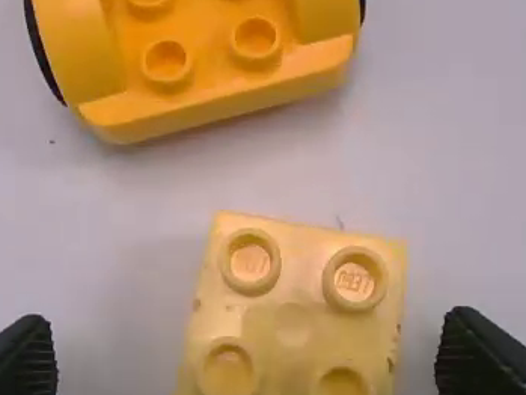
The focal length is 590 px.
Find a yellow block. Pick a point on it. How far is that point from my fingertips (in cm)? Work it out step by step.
Where the fingertips would meet: at (248, 344), depth: about 9.5 cm
Yellow block: at (296, 329), depth: about 8.9 cm
Forward = object depth - fingertip depth = 8.9 - 9.5 = -0.6 cm
Right of the fingertips: about 0.7 cm
Down from the fingertips: about -0.4 cm
Straight-line distance = sqrt(forward^2 + right^2 + down^2) = sqrt((-0.6)^2 + 0.7^2 + (-0.4)^2) = 1.0 cm
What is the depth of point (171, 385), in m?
0.105
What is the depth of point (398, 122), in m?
0.121
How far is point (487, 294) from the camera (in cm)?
10.8
